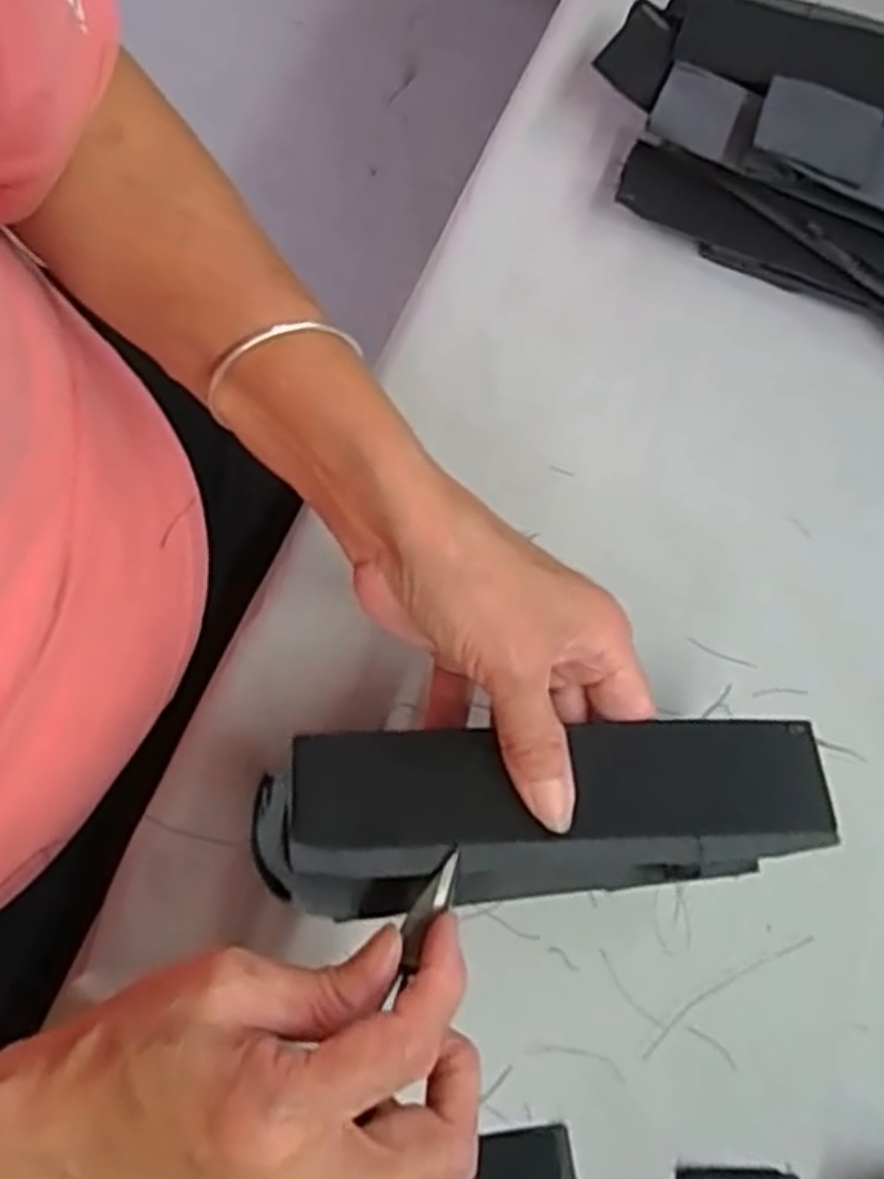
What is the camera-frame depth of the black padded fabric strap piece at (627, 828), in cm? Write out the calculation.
Opposite edges: (251, 832), (835, 813)
Physical span across the view ≈ 19.9 cm
Span in the image = √((835 − 251)² + (832 − 813)²) = 584 px
Focal length ≈ 910 px
Depth = focal length × physical span / span in the image = 910 × 19.9 / 584 = 31.0 cm
